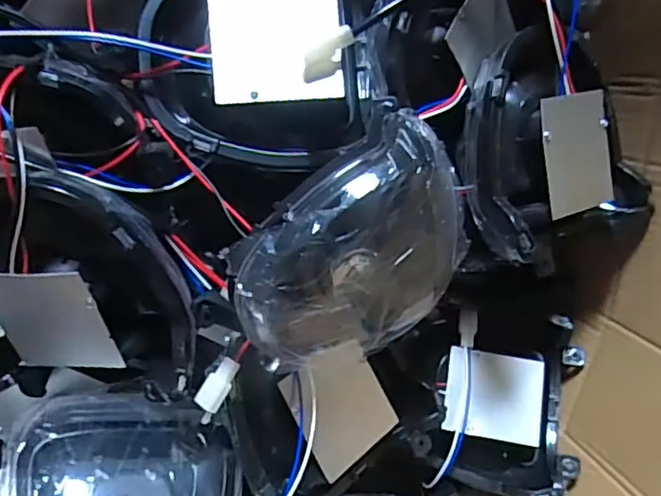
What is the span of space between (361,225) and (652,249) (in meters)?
0.227

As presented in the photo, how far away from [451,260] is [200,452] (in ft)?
0.616

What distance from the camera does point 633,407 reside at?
41.1cm

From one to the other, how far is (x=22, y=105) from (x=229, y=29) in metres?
0.148

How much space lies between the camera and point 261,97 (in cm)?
32.8

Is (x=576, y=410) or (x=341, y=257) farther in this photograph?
(x=576, y=410)

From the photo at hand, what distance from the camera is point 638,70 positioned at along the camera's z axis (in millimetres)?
402

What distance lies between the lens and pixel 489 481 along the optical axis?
0.423 metres

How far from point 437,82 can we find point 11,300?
26.5cm

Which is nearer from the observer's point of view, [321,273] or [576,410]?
[321,273]

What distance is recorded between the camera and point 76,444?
33.0 cm

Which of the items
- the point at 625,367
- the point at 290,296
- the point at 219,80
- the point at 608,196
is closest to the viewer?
the point at 290,296

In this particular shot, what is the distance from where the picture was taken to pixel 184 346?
0.328 metres

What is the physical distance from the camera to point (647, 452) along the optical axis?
400mm

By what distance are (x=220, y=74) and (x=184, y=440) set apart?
212 mm

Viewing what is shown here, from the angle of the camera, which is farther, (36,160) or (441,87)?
(441,87)

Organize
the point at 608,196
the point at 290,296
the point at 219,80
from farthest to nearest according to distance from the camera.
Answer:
the point at 608,196
the point at 219,80
the point at 290,296

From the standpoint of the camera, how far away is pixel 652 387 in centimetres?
40.1

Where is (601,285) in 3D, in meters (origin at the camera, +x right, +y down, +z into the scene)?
(0.201, 0.028, 0.432)

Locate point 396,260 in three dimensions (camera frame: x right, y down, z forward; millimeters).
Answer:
(33, 6, 301)

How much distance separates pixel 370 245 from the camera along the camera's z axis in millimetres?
289

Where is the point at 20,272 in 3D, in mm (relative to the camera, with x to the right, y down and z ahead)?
(-153, 12, 300)

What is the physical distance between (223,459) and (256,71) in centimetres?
22.9
